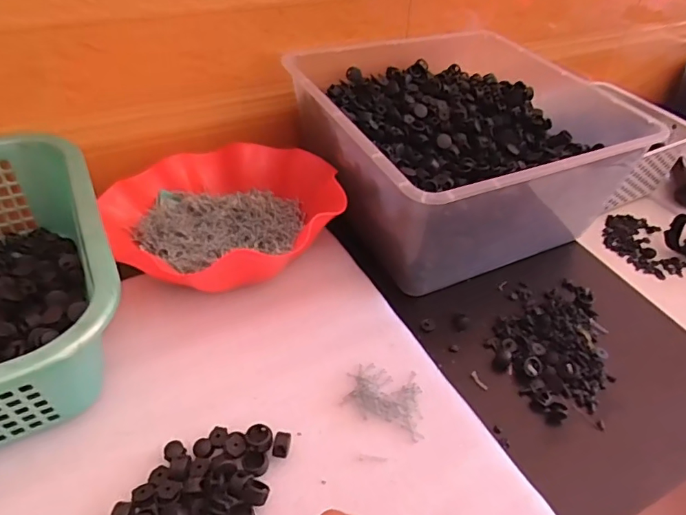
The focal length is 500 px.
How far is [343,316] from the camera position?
0.45 m

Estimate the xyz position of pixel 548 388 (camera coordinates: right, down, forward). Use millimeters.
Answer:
(173, 110, 408)

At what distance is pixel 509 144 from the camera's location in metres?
0.56

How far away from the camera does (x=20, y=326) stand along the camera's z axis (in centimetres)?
39.8

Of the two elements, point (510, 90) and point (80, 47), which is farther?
point (510, 90)

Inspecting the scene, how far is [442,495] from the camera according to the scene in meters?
0.34

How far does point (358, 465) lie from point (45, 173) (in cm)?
40.6

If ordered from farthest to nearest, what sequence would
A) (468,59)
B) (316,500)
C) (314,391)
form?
1. (468,59)
2. (314,391)
3. (316,500)

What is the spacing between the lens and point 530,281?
20.00 inches

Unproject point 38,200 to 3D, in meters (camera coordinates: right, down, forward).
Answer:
(-0.301, -0.057, 0.511)

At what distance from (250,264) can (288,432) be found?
5.33 inches

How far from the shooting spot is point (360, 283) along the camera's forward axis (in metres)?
0.48

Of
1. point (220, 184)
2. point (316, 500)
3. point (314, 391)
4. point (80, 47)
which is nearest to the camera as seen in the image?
point (316, 500)

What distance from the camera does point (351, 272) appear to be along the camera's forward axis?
0.49m

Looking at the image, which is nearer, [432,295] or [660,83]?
[432,295]

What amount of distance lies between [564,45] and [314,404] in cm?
91.0

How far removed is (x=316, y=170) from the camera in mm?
541

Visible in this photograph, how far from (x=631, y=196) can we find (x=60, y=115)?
0.80 m

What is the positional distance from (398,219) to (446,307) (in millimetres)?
108

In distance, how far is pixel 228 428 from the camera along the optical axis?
1.194ft

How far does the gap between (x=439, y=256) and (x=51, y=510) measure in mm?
338

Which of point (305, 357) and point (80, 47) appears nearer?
point (305, 357)

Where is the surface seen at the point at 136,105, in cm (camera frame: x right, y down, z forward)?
(-21.6, -16.0, 53.6)
